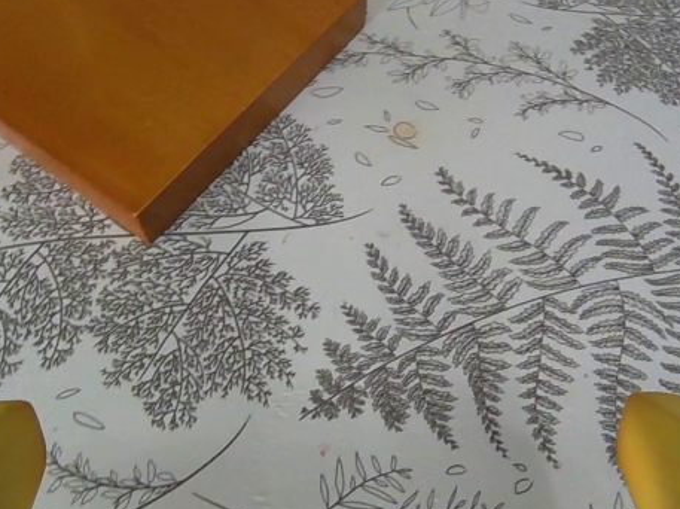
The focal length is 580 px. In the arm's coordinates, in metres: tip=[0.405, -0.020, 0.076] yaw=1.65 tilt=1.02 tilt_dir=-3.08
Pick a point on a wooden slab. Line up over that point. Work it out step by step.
Wooden slab: pixel (97, 14)
Going straight down, the gripper lands at: (324, 484)
Error right in the image ≈ -0.078 m
Error up in the image ≈ 0.148 m
Image right, in the arm's axes = (cos(yaw), sin(yaw)) = (cos(1.65), sin(1.65)) = (-0.079, 0.997)
Image up, in the arm's axes = (-sin(yaw), cos(yaw)) = (-0.997, -0.079)
Move = error right × image right + error up × image up = -0.078 × (-0.079, 0.997) + 0.148 × (-0.997, -0.079) = (-0.141, -0.089) m
Goal = tip + move = (0.405, -0.020) + (-0.141, -0.089) = (0.264, -0.109) m
Distance to move = √((-0.141)² + (-0.089)²) = 0.167 m
Lined up before the move (within 0.02 m)? 0.167 ≥ 0.02, so no
